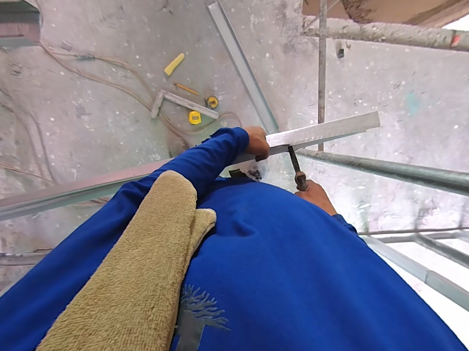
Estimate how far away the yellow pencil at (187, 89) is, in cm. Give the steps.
Edges: (173, 83), (199, 94)
True size across the line of sight ≈ 15.5 cm
Size in pixels = √((199 - 173)² + (94 - 83)²) = 28 px
Focal length ≈ 210 px
Depth = focal length · true size / size in pixels = 210 · 15.5 / 28 = 116.2 cm
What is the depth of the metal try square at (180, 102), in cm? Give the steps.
Edges: (150, 113), (219, 113)
True size across the line of sight ≈ 38.2 cm
Size in pixels = 219 - 150 = 69 px
Depth = focal length · true size / size in pixels = 210 · 38.2 / 69 = 116.3 cm
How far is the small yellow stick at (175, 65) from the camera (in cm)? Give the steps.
Edges: (183, 53), (165, 74)
True size across the line of sight ≈ 14.9 cm
Size in pixels = √((183 - 165)² + (74 - 53)²) = 28 px
Depth = focal length · true size / size in pixels = 210 · 14.9 / 28 = 111.8 cm
